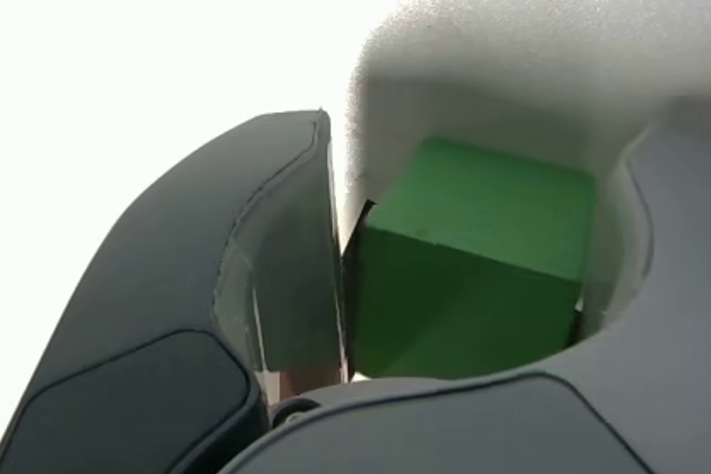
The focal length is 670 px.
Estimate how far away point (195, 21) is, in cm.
16.8
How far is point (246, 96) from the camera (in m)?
0.172
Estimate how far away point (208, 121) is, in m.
0.181
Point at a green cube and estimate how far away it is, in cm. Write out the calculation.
Location: (474, 256)
Edge pixels: (357, 250), (579, 286)
Span in the image = sqrt((579 - 357)^2 + (286 - 250)^2) = 225 px
Physical span ≈ 3.9 cm
Depth = focal length * physical span / span in the image = 670 * 3.9 / 225 = 11.6 cm
